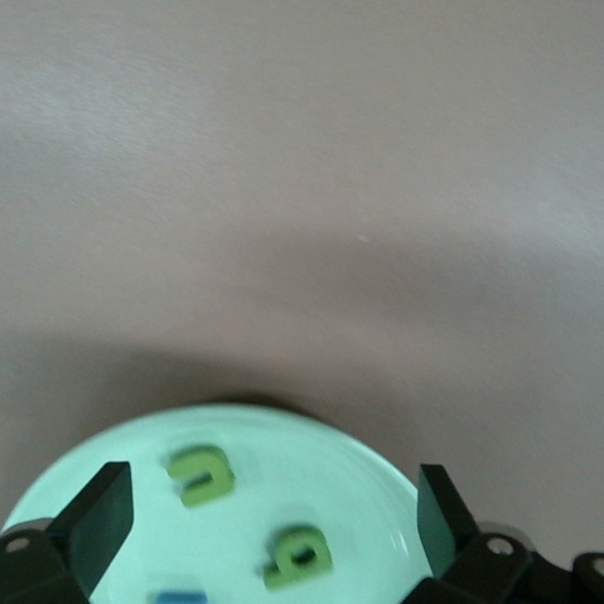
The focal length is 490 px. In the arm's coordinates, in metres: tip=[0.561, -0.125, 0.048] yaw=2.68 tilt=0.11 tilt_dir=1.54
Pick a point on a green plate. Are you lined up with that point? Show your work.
Green plate: at (299, 470)
Spot straight below the gripper: (276, 431)
Offset right in the image ≈ 0.009 m
Offset up in the image ≈ -0.021 m
Image right, in the arm's axes = (cos(yaw), sin(yaw)) = (cos(2.68), sin(2.68)) = (-0.895, 0.445)
Image up, in the arm's axes = (-sin(yaw), cos(yaw)) = (-0.445, -0.895)
Move = offset right * image right + offset up * image up = 0.009 * (-0.895, 0.445) + (-0.021) * (-0.445, -0.895) = (0.001, 0.023) m
Target = tip + move = (0.561, -0.125) + (0.001, 0.023) = (0.562, -0.102) m
Length of the move = sqrt(0.001^2 + 0.023^2) = 0.023 m
Lined up (within 0.02 m)? 0.023 >= 0.02, so no
